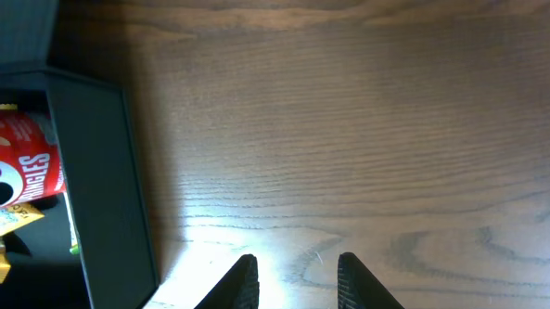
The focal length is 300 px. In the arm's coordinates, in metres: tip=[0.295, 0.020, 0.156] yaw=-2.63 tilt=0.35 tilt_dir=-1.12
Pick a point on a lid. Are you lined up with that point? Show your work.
Lid: at (28, 15)
Where the gripper would land: (290, 190)
Error right in the picture ≈ -0.159 m
Error up in the picture ≈ 0.118 m
Picture right, in the arm's axes = (cos(yaw), sin(yaw)) = (cos(-2.63), sin(-2.63)) = (-0.872, -0.490)
Picture up, in the arm's axes = (-sin(yaw), cos(yaw)) = (0.490, -0.872)
Move = error right × picture right + error up × picture up = -0.159 × (-0.872, -0.490) + 0.118 × (0.490, -0.872) = (0.196, -0.025) m
New position = tip + move = (0.295, 0.020) + (0.196, -0.025) = (0.491, -0.005) m
Length of the move = √(0.196² + (-0.025)²) = 0.198 m
Lined up (within 0.02 m)? 0.198 ≥ 0.02, so no
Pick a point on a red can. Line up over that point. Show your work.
Red can: at (31, 175)
Where the gripper would land: (290, 190)
Error right in the picture ≈ -0.173 m
Error up in the picture ≈ 0.019 m
Picture right, in the arm's axes = (cos(yaw), sin(yaw)) = (cos(-2.63), sin(-2.63)) = (-0.872, -0.490)
Picture up, in the arm's axes = (-sin(yaw), cos(yaw)) = (0.490, -0.872)
Move = error right × picture right + error up × picture up = -0.173 × (-0.872, -0.490) + 0.019 × (0.490, -0.872) = (0.160, 0.068) m
New position = tip + move = (0.295, 0.020) + (0.160, 0.068) = (0.455, 0.088) m
Length of the move = √(0.160² + 0.068²) = 0.174 m
Already lined up (within 0.02 m)? 0.174 ≥ 0.02, so no
